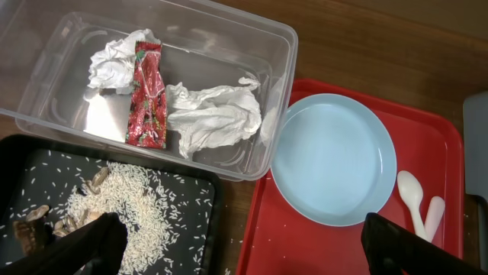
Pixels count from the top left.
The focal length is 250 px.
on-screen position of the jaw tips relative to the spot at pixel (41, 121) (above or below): Below.
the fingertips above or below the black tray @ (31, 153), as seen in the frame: Below.
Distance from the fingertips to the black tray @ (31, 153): 35.8 centimetres.
